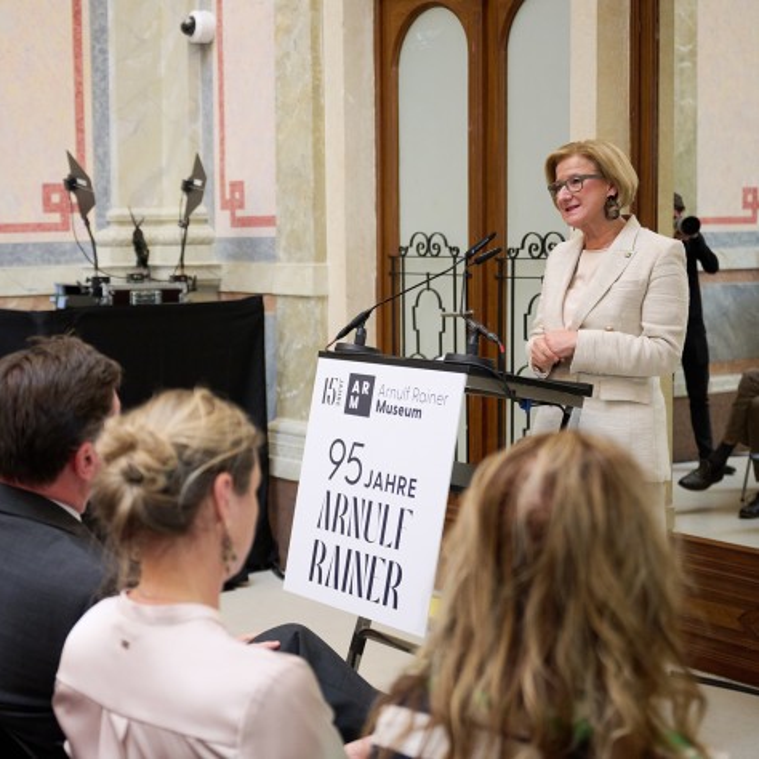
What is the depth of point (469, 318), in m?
3.356
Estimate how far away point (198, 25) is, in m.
6.090
